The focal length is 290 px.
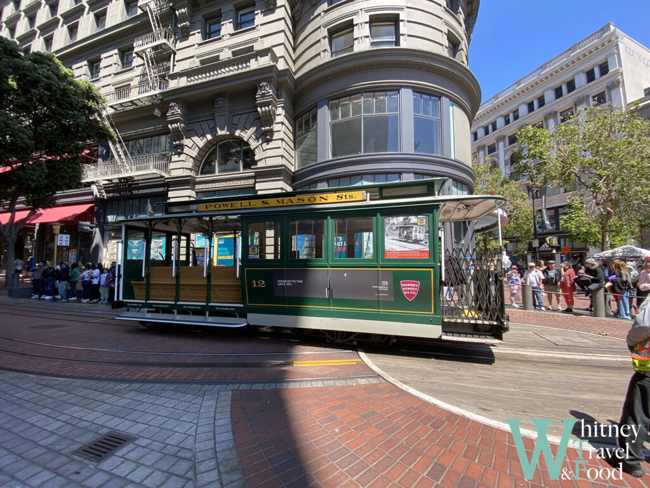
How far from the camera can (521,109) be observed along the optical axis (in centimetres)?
3962

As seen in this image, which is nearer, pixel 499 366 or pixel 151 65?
pixel 499 366

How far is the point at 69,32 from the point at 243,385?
103ft

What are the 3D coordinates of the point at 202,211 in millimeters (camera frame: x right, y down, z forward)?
(-3217, -856, 7492)

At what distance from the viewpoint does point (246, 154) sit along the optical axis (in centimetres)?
1552

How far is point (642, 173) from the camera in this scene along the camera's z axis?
43.8 ft

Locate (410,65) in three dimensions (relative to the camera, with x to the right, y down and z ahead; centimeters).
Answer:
(393, -822, 1316)

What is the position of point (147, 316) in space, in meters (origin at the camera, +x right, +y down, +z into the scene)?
(-4.88, 2.00, 7.86)

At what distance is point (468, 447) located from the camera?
114 inches

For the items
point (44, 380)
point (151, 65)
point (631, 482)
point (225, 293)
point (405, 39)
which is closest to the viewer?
point (631, 482)

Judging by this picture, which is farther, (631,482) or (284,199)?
(284,199)

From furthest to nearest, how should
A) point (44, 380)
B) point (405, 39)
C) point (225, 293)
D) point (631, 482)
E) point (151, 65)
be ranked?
point (151, 65), point (405, 39), point (225, 293), point (44, 380), point (631, 482)

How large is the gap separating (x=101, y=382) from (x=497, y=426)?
18.7ft

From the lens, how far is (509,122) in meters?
41.9

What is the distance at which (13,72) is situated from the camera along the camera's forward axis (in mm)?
12672

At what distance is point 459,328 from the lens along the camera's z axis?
18.3ft

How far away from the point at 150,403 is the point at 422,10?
18.2m

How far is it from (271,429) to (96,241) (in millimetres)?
20970

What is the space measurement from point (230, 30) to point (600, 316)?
853 inches

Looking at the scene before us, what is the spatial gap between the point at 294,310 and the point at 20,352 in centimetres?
583

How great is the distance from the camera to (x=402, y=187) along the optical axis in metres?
5.86

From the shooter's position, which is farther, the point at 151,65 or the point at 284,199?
the point at 151,65

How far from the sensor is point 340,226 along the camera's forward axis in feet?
20.3
